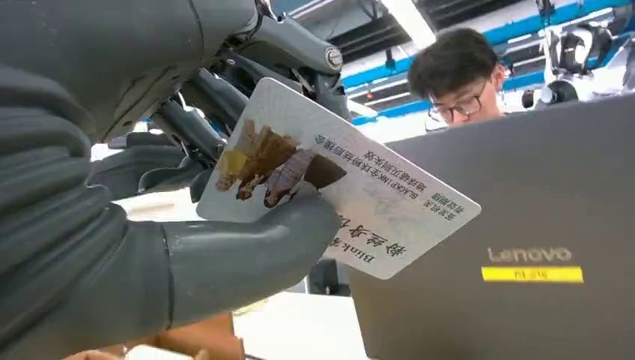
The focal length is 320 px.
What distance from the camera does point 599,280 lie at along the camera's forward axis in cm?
25.7

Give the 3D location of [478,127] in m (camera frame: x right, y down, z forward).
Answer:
(0.133, -0.050, 0.277)

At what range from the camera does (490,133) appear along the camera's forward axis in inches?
10.79

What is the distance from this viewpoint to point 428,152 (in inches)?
11.92

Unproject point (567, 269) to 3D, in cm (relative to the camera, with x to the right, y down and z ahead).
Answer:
(20.2, 7.0, 26.6)

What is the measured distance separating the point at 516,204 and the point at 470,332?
137mm

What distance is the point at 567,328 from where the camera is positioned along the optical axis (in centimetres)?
27.3

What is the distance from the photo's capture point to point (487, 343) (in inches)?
12.22

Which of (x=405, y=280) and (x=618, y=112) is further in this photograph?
(x=405, y=280)

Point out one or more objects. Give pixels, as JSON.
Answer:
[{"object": "white card", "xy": [352, 191]}]

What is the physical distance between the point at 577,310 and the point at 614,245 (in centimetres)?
6.2

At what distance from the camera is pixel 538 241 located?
273 millimetres

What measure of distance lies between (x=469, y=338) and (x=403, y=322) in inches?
2.69

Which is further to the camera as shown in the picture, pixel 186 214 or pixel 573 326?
pixel 186 214

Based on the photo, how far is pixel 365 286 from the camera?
1.227 ft

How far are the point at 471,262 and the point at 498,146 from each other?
11.1 cm

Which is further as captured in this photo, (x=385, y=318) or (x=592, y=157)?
(x=385, y=318)

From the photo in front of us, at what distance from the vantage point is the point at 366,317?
1.249ft
